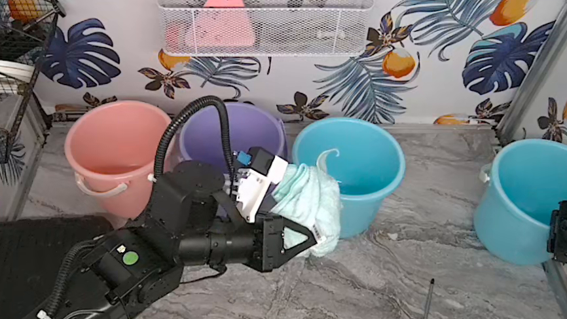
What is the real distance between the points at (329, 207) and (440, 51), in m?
0.654
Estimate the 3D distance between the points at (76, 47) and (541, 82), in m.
1.053
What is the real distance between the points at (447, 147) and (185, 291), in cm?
72.7
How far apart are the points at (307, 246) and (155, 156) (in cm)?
24.6
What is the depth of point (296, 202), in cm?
62.0
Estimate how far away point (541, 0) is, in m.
1.002
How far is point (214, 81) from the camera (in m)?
1.178
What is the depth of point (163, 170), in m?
0.507
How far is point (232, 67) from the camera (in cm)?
113.4
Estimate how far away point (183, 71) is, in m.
1.143
